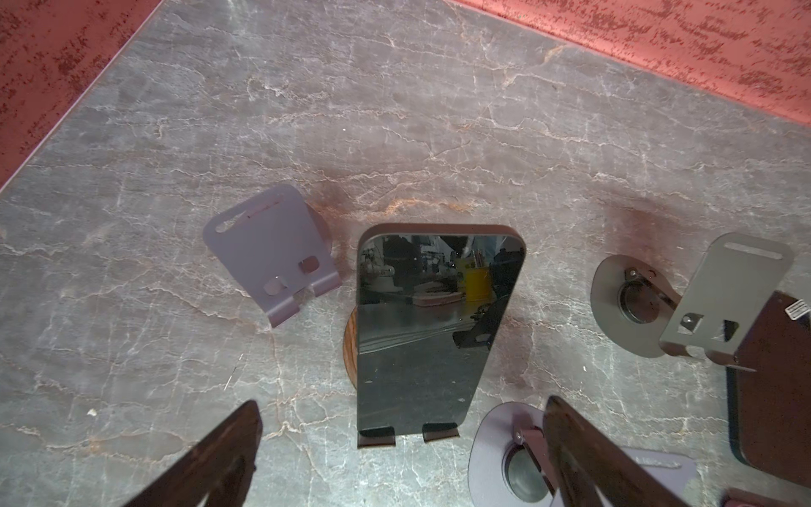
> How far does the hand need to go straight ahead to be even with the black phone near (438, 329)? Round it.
5 cm ahead.
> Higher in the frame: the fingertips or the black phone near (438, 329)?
The black phone near (438, 329) is higher in the frame.
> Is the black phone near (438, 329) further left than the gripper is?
No.
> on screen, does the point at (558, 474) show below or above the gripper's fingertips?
The point at (558, 474) appears below the gripper's fingertips in the image.
